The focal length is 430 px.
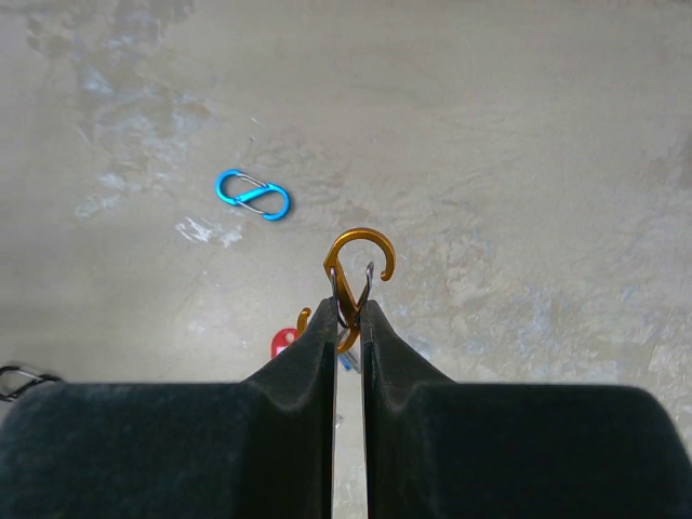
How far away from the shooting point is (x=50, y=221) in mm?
292

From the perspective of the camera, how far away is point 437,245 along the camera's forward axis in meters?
0.266

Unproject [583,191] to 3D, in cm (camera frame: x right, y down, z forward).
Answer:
(14.3, -4.5, 26.1)

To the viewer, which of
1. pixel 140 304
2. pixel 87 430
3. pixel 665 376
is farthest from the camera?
pixel 140 304

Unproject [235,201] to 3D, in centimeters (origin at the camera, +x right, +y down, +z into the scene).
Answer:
(-7.7, -4.1, 27.5)

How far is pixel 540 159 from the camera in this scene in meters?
0.265

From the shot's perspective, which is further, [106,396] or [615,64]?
[615,64]

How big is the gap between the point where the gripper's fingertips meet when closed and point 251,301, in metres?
0.140

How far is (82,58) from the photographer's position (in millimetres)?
301

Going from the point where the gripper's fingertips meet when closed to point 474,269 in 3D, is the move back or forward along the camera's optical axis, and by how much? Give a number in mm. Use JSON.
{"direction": "forward", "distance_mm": 113}

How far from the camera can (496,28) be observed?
0.276m

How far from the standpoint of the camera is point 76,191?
0.959 ft

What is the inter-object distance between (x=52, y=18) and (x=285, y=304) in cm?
27.3

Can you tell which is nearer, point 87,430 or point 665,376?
point 87,430

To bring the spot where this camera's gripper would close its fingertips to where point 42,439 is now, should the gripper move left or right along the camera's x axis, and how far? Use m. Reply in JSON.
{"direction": "left", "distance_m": 0.023}

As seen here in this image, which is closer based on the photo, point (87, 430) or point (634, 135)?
point (87, 430)

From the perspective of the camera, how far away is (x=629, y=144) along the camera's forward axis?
261mm

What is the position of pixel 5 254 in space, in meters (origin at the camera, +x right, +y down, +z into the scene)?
(-0.242, -0.007, 0.292)

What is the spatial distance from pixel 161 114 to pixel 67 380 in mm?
191

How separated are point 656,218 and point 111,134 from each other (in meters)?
0.361

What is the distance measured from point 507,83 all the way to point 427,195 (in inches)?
3.52

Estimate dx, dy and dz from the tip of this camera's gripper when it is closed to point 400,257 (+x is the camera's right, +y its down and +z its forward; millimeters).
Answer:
(31, -20, 118)

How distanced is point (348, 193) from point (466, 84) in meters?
0.104

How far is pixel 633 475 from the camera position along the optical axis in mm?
30

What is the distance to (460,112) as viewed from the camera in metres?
0.273

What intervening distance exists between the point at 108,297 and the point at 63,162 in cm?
10.3

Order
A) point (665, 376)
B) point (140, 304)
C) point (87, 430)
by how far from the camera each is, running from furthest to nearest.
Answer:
1. point (140, 304)
2. point (665, 376)
3. point (87, 430)
